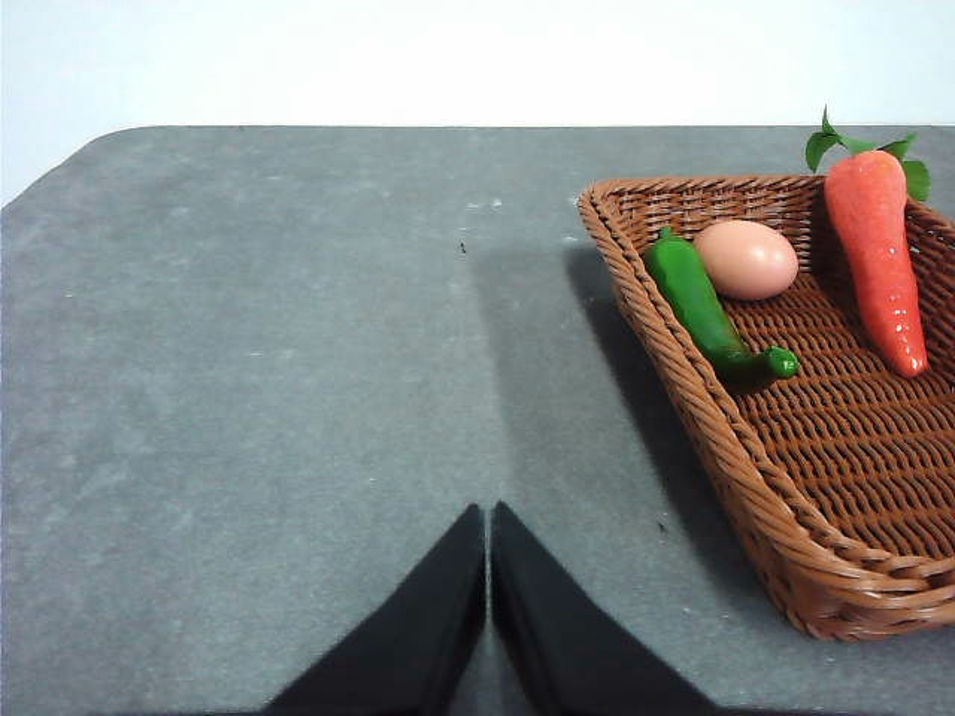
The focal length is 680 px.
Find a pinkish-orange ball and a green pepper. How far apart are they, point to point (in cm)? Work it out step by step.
Pinkish-orange ball: pixel (746, 257), depth: about 36.7 cm
Green pepper: pixel (702, 299), depth: about 33.9 cm
Gap in the image plane: about 4.1 cm
Depth gap = 36.7 - 33.9 = 2.8 cm
Straight-line distance = sqrt(gap in the image plane^2 + depth gap^2) = sqrt(4.1^2 + 2.8^2) = 5.0 cm
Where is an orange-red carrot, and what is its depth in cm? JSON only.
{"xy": [881, 254], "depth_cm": 35.6}
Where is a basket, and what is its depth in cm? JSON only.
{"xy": [746, 448], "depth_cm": 21.6}
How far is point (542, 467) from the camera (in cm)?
29.4
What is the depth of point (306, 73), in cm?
65.7
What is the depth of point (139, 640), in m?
0.222
